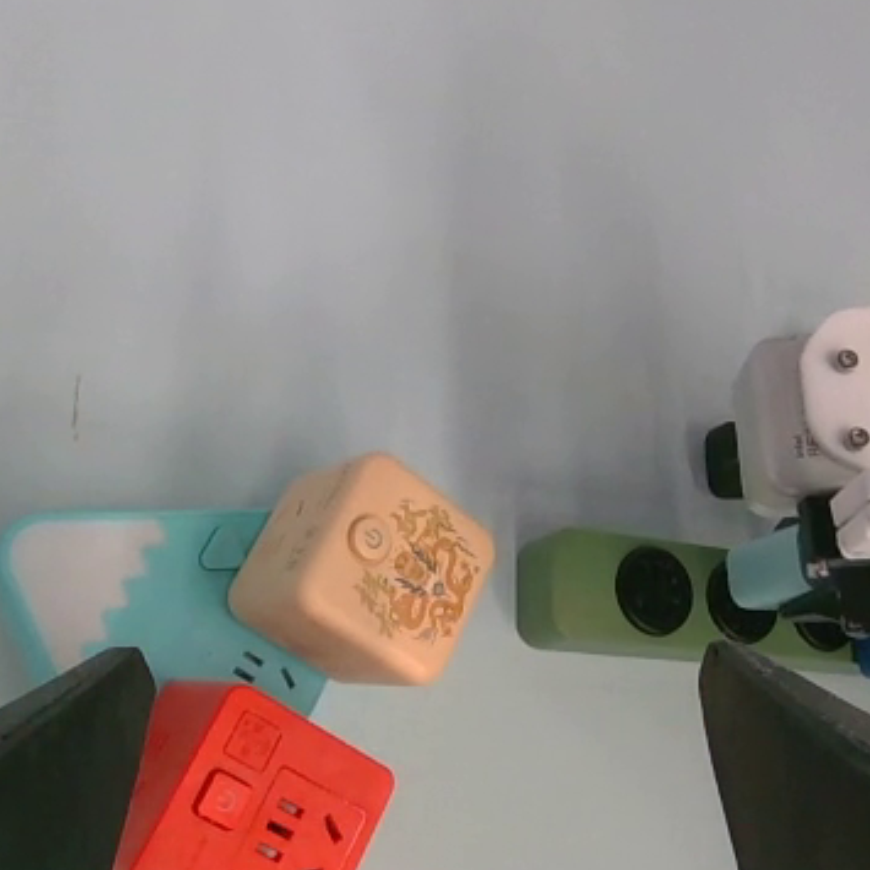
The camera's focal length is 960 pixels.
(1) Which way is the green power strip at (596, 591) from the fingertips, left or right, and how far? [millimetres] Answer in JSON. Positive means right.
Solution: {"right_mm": 68}
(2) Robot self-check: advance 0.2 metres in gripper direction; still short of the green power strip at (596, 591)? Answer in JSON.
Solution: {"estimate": false}
